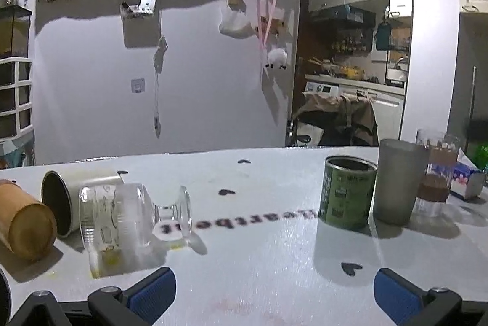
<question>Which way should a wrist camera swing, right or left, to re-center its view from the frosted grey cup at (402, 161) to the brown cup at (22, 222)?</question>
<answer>Left</answer>
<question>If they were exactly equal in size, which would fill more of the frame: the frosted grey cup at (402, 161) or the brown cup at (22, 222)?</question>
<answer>The brown cup</answer>
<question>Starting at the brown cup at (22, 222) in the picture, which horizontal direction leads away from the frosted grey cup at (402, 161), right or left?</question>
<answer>Left</answer>
